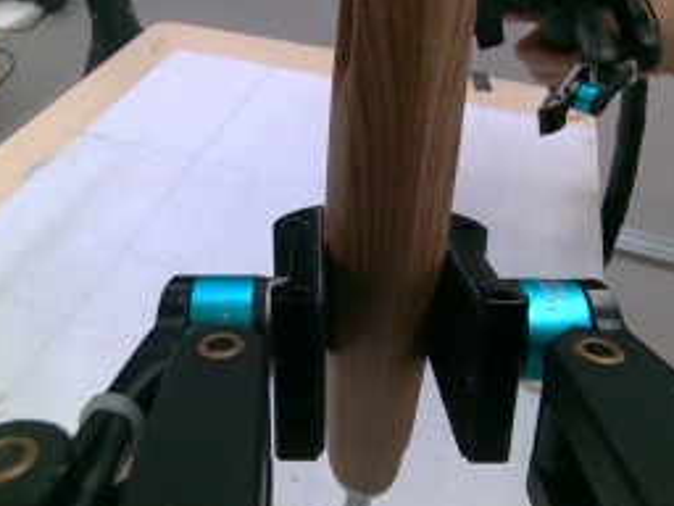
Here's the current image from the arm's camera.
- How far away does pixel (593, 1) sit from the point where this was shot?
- Looks like 0.321 m.
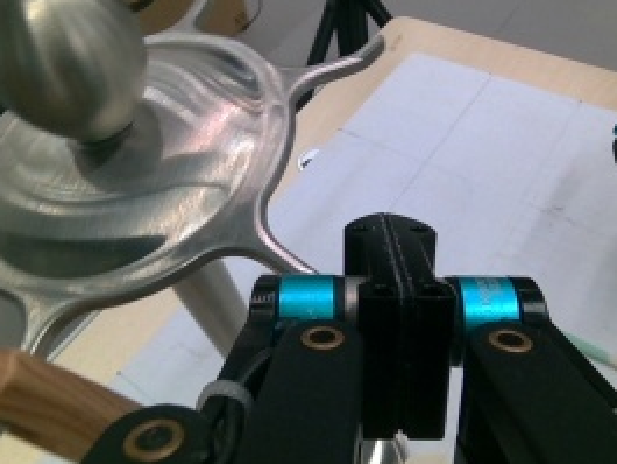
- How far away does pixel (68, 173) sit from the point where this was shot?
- Looks like 0.116 m.
